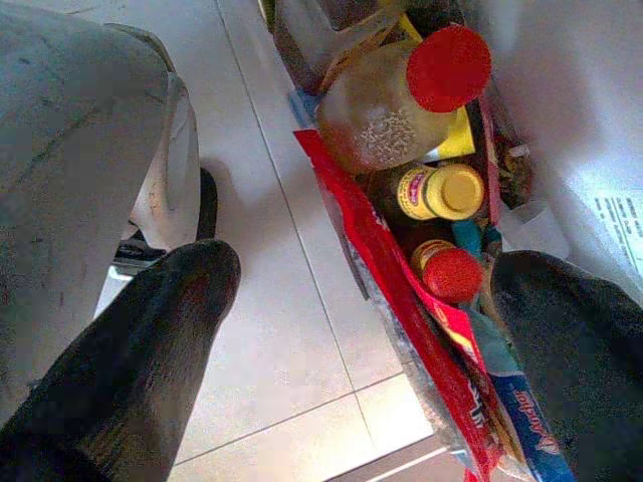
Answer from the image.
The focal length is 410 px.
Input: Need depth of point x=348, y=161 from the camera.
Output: 0.259 m.
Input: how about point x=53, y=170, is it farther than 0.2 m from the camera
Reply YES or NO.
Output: NO.
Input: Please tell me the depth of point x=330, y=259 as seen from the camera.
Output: 0.627 m.
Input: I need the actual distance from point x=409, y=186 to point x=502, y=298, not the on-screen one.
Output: 0.159 m.
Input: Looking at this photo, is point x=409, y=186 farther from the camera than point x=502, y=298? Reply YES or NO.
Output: YES.
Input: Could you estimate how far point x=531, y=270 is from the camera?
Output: 0.086 m.
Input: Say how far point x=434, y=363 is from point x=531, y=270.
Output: 0.185 m.
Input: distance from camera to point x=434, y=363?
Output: 0.254 m.
